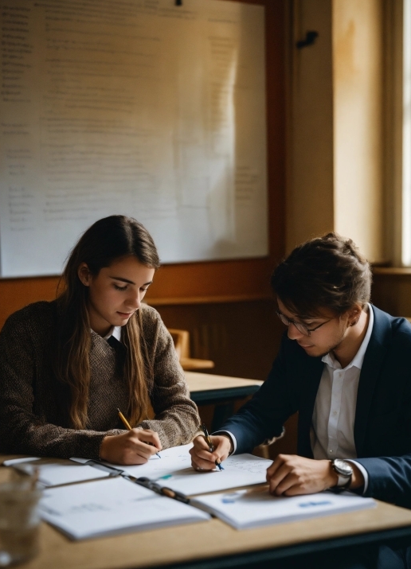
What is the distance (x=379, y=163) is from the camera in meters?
4.15

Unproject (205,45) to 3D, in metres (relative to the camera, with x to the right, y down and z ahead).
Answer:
(0.00, -1.31, 4.26)

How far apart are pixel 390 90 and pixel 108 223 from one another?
8.21 ft

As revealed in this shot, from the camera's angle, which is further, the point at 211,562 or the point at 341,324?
the point at 341,324

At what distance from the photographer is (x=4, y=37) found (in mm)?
3695

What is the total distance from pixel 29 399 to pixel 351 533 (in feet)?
3.39

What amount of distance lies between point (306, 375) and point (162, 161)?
8.07ft

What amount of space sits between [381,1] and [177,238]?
166 cm

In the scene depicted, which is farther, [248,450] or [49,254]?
[49,254]

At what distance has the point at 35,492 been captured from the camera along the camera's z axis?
1124 mm

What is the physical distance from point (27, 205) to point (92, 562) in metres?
2.88

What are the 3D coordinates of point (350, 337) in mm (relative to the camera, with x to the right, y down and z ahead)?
(340, 125, 1801)

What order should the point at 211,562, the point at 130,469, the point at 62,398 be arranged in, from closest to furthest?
the point at 211,562 → the point at 130,469 → the point at 62,398

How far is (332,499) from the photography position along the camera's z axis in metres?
1.39

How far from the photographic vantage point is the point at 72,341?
6.74ft

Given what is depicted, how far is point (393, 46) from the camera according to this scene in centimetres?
407

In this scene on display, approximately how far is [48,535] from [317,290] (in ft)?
2.57

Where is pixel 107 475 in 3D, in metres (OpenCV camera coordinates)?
(-0.21, 0.40, 1.62)

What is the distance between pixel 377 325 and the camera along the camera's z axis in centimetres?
178

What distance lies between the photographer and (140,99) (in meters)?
4.06

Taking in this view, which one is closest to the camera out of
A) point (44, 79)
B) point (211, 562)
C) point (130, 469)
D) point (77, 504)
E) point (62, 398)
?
point (211, 562)

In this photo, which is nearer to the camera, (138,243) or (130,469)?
(130,469)

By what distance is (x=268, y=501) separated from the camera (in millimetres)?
1380
